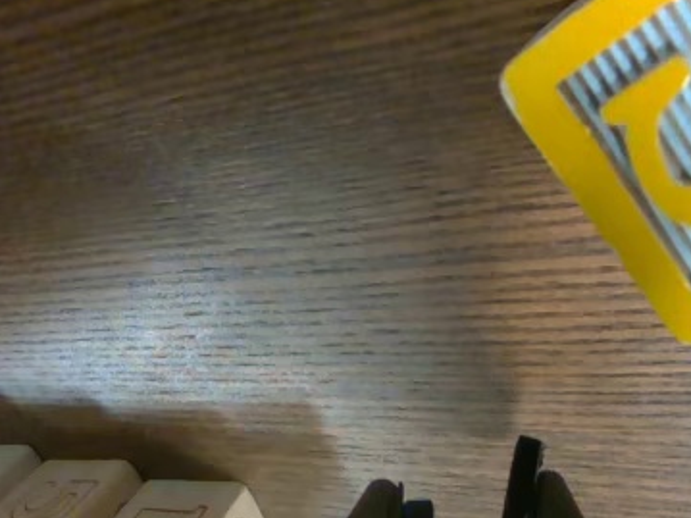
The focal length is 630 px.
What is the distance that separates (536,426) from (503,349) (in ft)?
0.053

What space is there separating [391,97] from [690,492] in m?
0.080

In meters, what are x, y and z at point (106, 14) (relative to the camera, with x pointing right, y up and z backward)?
(-0.035, 0.037, -0.100)

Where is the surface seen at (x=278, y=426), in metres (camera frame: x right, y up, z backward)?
(-0.013, -0.034, -0.128)

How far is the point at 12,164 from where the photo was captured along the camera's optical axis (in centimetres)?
12.3

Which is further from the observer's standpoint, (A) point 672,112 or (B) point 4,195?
(B) point 4,195

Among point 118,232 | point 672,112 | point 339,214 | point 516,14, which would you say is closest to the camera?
point 672,112

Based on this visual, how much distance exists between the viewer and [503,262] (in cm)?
9.1

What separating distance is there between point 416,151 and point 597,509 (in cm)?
7.1

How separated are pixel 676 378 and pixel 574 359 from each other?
15 millimetres

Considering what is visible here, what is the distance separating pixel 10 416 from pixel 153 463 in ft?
0.136

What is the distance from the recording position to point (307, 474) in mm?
131

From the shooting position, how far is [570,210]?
84 mm

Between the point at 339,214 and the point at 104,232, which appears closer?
the point at 339,214

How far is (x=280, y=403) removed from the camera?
12.4 cm

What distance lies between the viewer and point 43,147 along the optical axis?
0.386 ft

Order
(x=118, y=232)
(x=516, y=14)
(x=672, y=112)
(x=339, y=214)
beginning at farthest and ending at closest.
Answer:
(x=118, y=232) → (x=339, y=214) → (x=516, y=14) → (x=672, y=112)

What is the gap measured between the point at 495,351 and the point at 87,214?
78 mm

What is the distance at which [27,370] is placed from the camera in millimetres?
152

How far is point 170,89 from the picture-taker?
0.333ft

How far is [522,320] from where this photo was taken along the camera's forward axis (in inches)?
3.72

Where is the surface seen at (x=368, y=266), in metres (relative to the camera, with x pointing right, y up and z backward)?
(0.004, -0.001, -0.101)

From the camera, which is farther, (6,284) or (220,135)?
(6,284)
